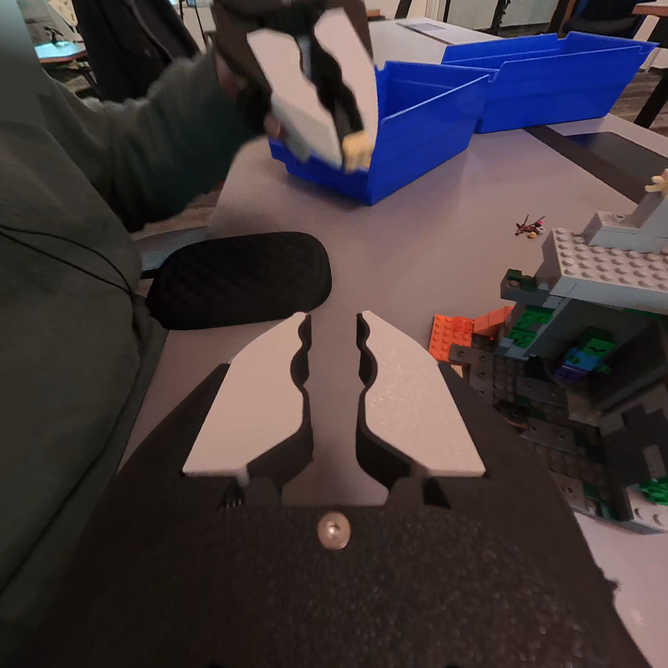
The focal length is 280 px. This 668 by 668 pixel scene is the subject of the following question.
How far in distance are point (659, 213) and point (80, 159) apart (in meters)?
0.45

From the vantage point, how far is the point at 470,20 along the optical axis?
4.24m

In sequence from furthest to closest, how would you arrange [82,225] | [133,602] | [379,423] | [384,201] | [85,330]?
1. [384,201]
2. [82,225]
3. [85,330]
4. [379,423]
5. [133,602]

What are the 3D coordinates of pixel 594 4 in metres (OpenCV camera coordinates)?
(2.410, -3.054, 2.594)

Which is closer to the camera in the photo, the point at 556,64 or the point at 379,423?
the point at 379,423

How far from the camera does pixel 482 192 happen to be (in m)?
0.40

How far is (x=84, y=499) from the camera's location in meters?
0.17

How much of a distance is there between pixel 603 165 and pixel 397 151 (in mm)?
340

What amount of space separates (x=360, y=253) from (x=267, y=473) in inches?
11.50

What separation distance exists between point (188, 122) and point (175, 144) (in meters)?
0.03

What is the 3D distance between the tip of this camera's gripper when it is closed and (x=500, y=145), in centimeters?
57.0

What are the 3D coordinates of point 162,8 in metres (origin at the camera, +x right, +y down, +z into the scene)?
(-0.653, -1.237, 1.065)

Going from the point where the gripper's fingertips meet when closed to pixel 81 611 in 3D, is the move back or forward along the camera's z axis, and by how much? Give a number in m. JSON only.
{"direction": "back", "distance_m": 0.100}

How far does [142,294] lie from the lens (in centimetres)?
33.6

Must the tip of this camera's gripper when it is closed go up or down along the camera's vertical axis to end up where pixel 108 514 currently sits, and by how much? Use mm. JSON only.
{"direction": "down", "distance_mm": 44}

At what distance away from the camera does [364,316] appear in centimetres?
12.1

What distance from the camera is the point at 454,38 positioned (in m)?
0.91

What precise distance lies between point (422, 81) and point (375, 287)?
46.0 centimetres

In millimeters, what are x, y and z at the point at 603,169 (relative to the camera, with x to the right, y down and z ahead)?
(403, -246, 420)

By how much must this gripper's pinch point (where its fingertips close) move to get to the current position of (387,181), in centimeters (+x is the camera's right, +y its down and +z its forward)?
(7.3, -19.9, 23.7)

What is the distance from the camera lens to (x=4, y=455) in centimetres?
13.5

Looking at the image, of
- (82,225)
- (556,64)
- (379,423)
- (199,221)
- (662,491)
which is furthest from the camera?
(199,221)

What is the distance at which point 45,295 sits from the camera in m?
0.17

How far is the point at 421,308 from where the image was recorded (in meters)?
0.27

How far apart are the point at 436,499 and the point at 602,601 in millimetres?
27

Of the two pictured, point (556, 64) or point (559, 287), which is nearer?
point (559, 287)

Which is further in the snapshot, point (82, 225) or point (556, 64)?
point (556, 64)
